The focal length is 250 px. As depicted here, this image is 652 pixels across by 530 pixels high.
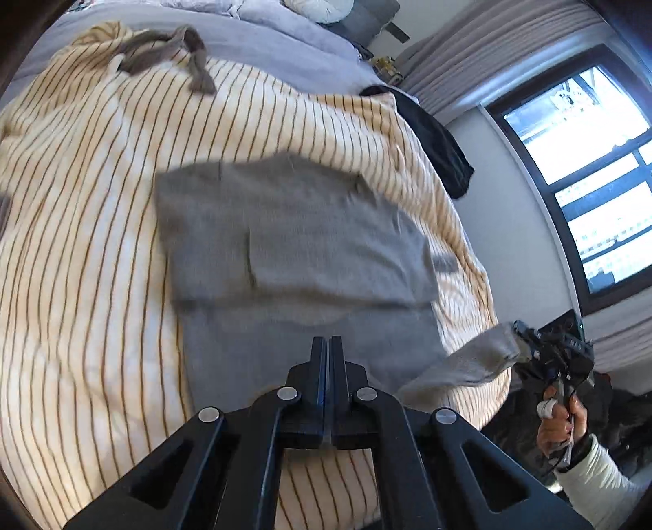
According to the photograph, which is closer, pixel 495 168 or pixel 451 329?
pixel 451 329

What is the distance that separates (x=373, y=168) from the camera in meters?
0.451

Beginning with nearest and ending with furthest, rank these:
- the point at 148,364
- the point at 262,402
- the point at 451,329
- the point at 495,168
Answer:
the point at 262,402
the point at 148,364
the point at 451,329
the point at 495,168

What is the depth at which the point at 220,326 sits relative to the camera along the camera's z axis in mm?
216

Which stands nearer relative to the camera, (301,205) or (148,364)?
(148,364)

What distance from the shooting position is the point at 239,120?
0.316m

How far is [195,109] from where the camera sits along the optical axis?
0.274 metres

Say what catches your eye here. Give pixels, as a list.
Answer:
- white sleeve (598, 481)

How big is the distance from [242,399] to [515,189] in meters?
1.491

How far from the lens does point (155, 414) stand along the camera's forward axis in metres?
0.172

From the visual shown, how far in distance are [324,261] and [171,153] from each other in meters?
0.267

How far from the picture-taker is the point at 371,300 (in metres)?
0.336

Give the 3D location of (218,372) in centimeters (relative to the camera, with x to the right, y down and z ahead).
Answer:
(-9.8, 8.4, 19.8)

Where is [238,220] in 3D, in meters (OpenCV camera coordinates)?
(-0.110, -0.070, 0.288)

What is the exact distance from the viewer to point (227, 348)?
21.1 cm

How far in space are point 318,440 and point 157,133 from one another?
1.302 feet

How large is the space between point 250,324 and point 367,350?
151mm

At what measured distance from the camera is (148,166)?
9.63 inches
